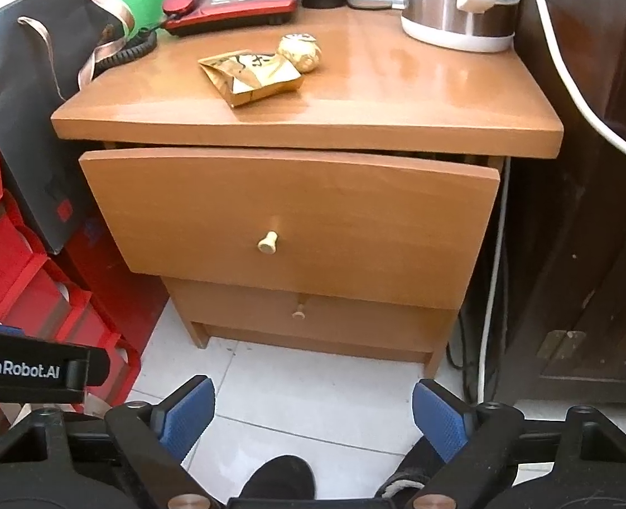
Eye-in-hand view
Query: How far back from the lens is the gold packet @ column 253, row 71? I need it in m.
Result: 0.326 metres.
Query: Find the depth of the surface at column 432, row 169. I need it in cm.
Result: 30.3 centimetres.
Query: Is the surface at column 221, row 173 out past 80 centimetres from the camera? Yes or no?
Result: No.
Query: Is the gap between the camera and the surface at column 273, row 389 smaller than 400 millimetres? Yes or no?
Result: No.
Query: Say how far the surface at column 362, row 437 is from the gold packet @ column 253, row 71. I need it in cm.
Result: 53.0 centimetres.
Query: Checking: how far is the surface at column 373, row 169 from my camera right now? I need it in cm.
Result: 31.1 centimetres.
